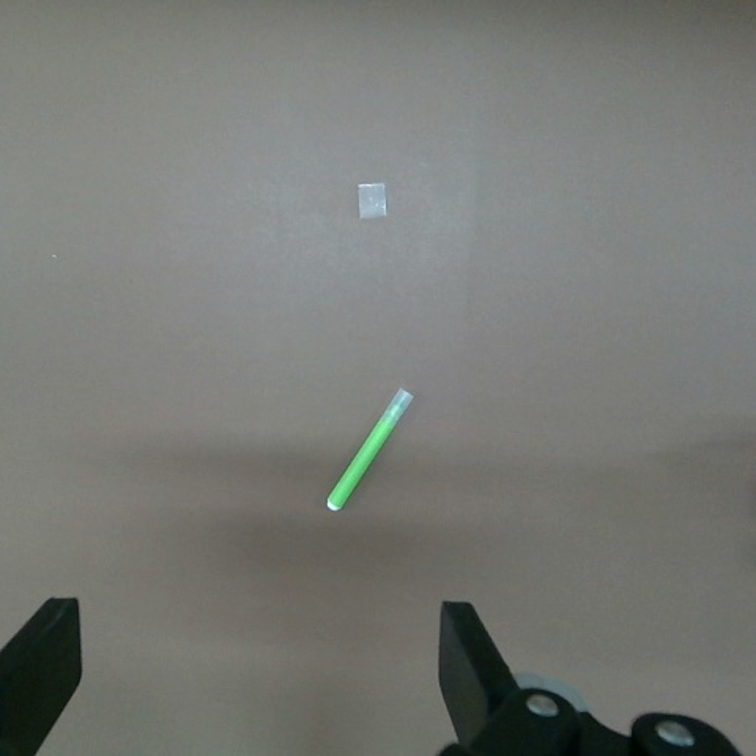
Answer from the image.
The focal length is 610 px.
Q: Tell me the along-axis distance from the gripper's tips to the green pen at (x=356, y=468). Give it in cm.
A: About 40.0 centimetres along the axis.
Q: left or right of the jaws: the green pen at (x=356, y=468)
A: I'm going with right.
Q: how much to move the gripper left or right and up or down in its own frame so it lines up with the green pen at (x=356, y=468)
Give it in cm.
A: Move 6.1 centimetres to the right and 5.1 centimetres down.
